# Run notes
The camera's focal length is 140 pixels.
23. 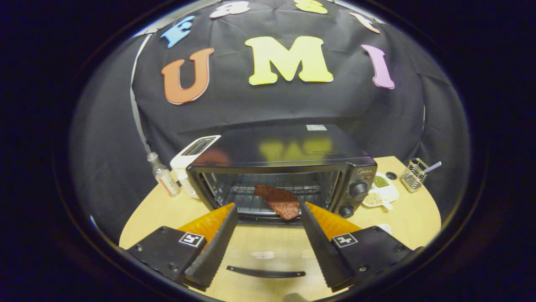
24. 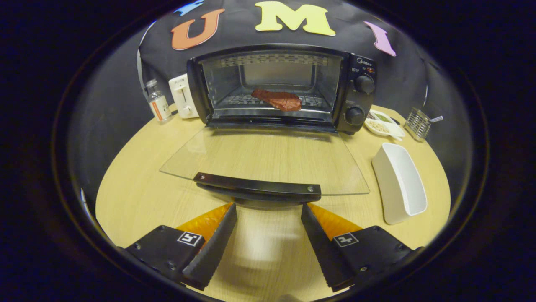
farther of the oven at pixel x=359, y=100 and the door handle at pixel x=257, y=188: the oven
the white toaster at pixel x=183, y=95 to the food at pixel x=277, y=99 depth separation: 4 centimetres
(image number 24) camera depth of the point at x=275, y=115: 26 centimetres
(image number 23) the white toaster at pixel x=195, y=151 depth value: 34 centimetres
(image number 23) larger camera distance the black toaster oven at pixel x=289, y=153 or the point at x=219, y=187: the point at x=219, y=187
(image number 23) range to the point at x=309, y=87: 48 centimetres
